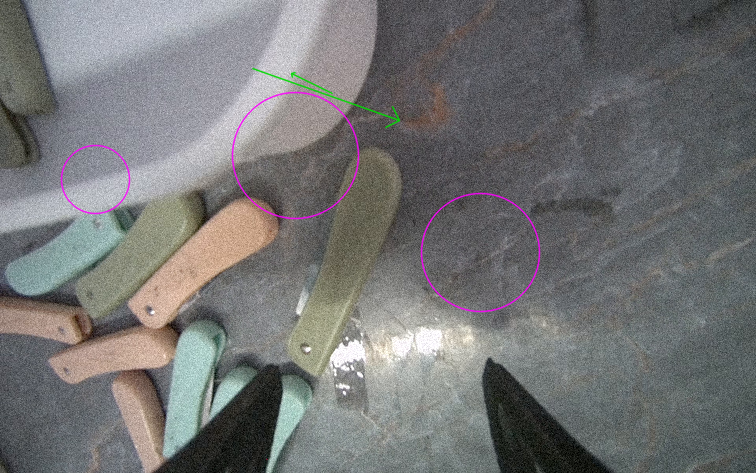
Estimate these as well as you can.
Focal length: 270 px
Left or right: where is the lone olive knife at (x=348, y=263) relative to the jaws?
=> left
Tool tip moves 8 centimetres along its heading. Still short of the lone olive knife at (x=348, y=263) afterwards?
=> No
